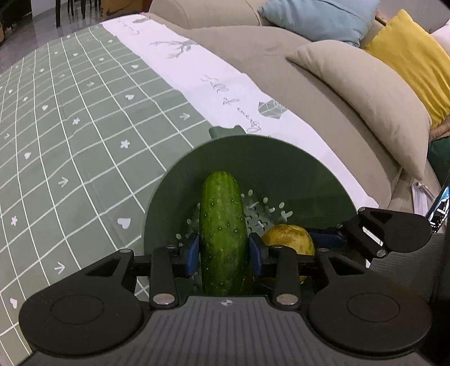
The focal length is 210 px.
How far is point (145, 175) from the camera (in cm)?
23.8
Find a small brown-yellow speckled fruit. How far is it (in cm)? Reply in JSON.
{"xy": [294, 236], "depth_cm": 17.7}
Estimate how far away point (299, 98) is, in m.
0.39
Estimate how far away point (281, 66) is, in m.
0.44
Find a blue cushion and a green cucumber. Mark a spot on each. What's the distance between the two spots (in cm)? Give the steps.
Blue cushion: at (319, 27), depth ≈ 56.9 cm
Green cucumber: at (224, 248), depth ≈ 13.5 cm
Difference across the image ≈ 74.8 cm
Depth difference = 56.9 - 13.5 = 43.4 cm
Total distance = √(difference across the image² + depth difference²) = √(74.8² + 43.4²) = 86.5 cm
